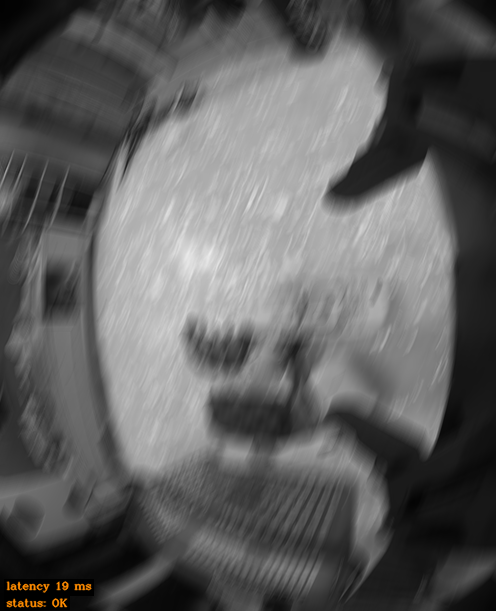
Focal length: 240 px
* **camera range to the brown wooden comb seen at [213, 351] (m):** 0.277
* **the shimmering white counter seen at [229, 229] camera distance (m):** 0.282
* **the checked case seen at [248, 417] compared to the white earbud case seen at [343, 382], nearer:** white earbud case
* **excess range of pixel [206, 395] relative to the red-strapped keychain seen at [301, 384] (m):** 0.078
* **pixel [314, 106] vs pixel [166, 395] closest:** pixel [314, 106]
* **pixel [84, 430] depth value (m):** 1.119
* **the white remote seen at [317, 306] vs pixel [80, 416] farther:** pixel [80, 416]
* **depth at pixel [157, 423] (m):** 0.352
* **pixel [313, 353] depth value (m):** 0.235
